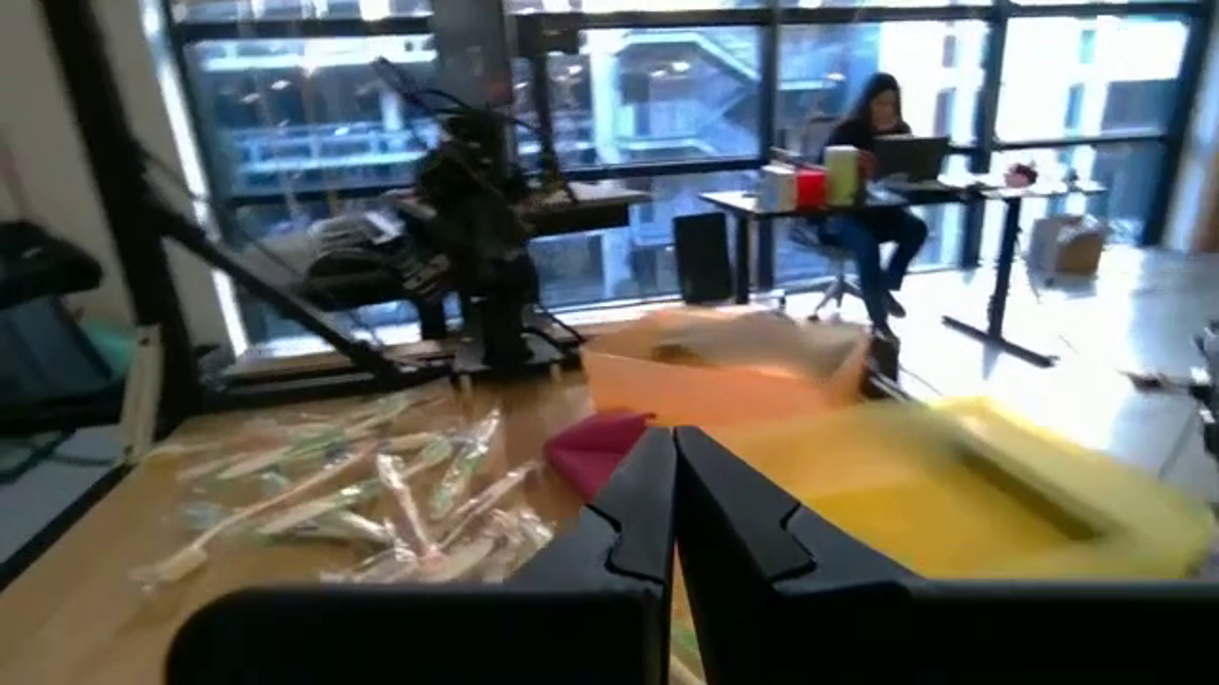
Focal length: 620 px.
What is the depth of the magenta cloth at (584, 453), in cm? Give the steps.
Real size ≈ 8.4 cm
Opposite edges: (562, 476), (627, 411)
Size in pixels = √((627 - 562)² + (476 - 411)²) = 92 px
Depth = focal length × real size / size in pixels = 620 × 8.4 / 92 = 56.6 cm
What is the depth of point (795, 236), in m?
3.906
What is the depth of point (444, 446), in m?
0.570
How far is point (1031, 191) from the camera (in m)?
2.742
